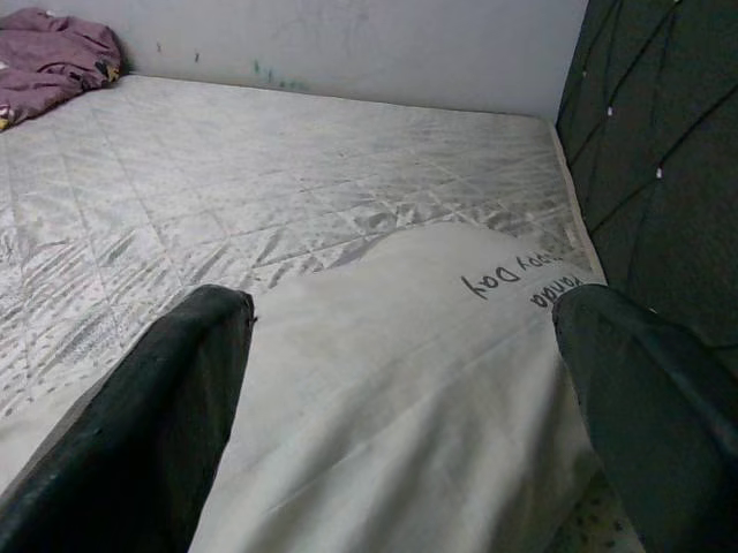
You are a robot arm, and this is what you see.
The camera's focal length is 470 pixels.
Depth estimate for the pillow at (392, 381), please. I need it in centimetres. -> 32
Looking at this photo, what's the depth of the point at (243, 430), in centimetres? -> 29
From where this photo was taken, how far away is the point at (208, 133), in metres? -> 1.05
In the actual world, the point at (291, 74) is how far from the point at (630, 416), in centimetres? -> 136
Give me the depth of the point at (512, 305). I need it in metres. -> 0.39
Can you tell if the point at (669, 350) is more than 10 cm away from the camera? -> no
